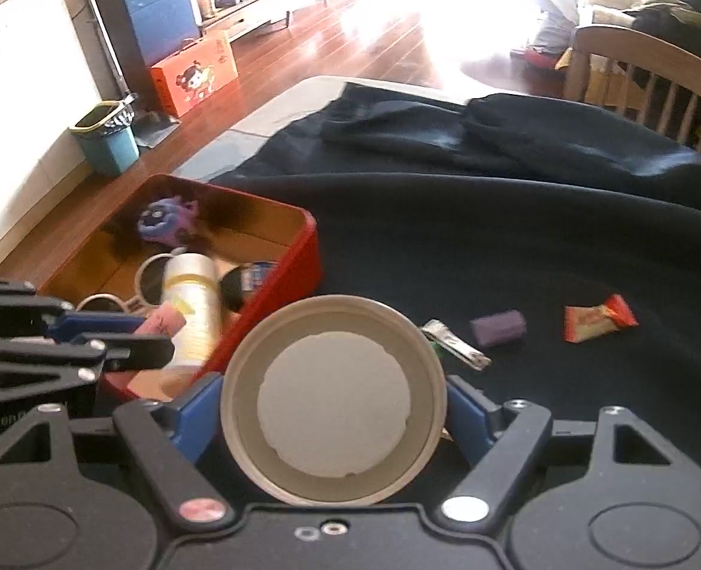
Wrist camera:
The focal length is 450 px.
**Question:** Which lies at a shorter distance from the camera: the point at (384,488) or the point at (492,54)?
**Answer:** point at (384,488)

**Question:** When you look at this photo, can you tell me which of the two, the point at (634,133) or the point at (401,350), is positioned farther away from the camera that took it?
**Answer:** point at (634,133)

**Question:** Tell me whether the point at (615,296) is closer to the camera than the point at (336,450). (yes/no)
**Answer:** No.

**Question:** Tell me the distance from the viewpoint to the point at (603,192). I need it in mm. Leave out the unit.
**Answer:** 330

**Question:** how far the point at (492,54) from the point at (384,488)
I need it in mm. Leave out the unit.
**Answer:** 2903

